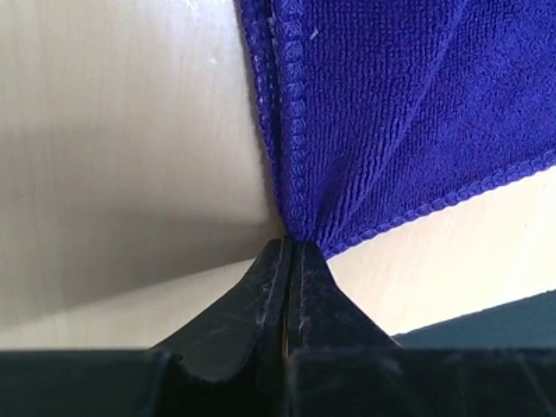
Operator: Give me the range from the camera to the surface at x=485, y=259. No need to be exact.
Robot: 204 millimeters
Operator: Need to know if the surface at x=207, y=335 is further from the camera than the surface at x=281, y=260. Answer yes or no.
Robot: No
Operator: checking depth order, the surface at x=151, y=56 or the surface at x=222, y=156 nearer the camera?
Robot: The surface at x=151, y=56
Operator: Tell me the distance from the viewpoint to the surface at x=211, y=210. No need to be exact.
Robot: 138 millimeters
